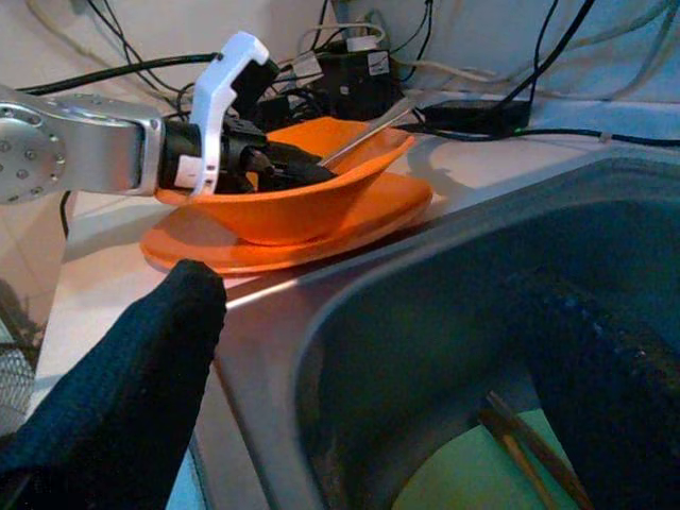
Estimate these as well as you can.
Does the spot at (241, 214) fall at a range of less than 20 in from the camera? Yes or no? Yes.
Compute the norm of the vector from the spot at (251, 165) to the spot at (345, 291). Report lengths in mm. 119 mm
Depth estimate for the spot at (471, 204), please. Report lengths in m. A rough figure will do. Somewhere near 0.36 m.
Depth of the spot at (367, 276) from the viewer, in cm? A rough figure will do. About 28 cm from the camera.
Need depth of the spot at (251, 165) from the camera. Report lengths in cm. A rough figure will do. Its depth is about 31 cm.
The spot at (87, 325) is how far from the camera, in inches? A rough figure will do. 11 in or so.
